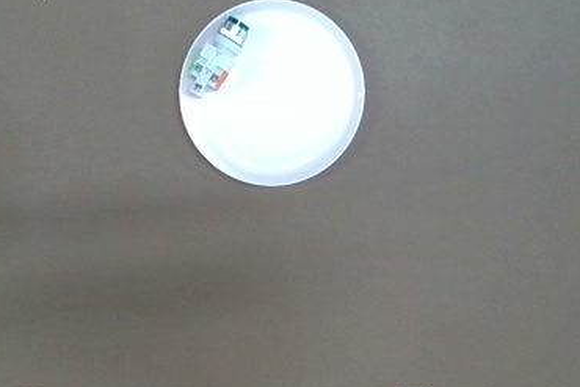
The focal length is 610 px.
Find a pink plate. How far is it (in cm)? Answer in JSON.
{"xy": [297, 118], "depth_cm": 61.7}
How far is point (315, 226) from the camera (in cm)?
63.7
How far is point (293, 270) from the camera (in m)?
0.644
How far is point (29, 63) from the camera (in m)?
0.623
